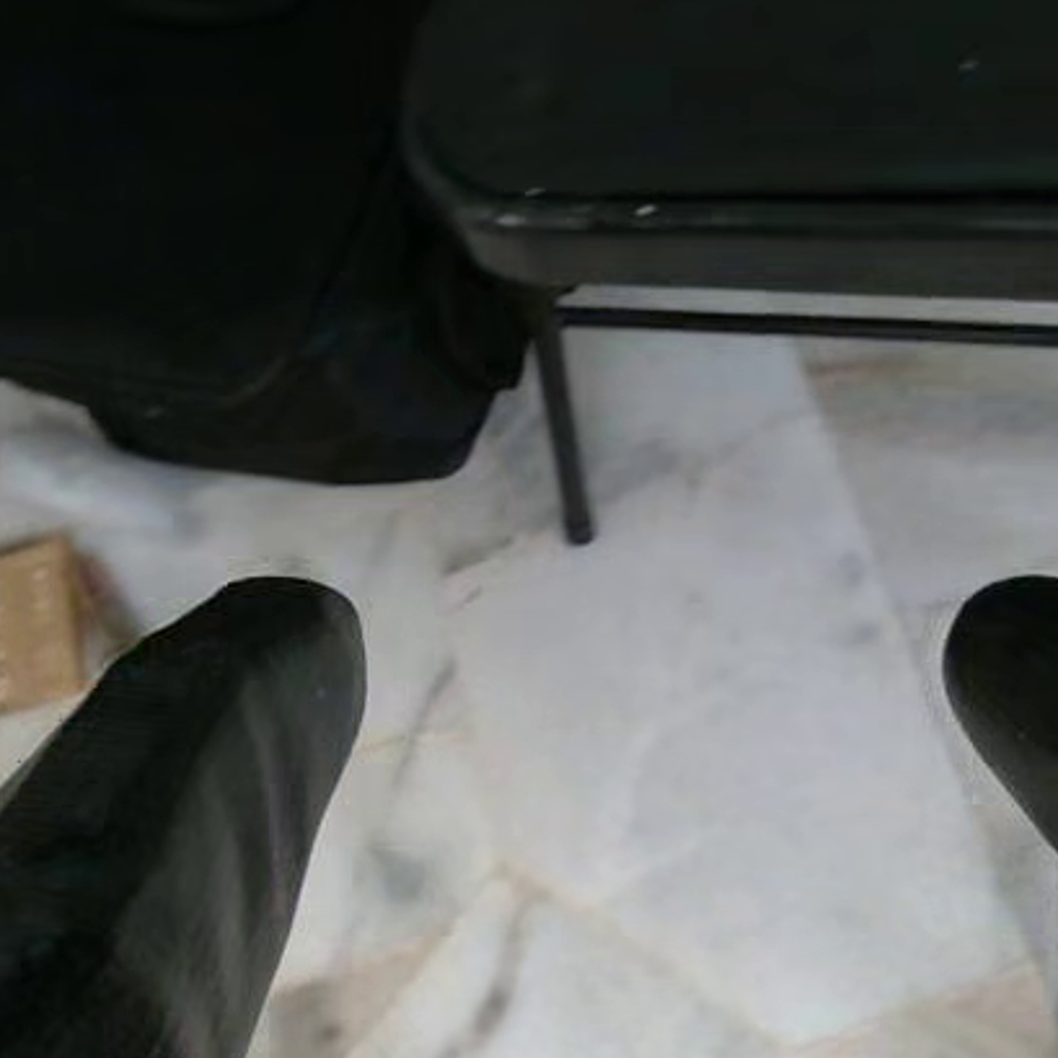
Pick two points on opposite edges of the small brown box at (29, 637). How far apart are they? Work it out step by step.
True size ≈ 13.2 cm
Edge pixels: (20, 547), (37, 704)
Size in pixels = √((37 - 20)² + (704 - 547)²) = 158 px
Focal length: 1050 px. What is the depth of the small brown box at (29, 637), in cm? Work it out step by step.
Distance = focal length · true size / size in pixels = 1050 · 13.2 / 158 = 87.7 cm
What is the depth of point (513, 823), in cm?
73.4
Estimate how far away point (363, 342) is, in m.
0.633
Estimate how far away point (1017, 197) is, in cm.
32.2
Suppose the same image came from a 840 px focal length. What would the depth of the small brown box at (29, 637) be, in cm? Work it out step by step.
Distance = focal length · true size / size in pixels = 840 · 13.2 / 158 = 70.2 cm
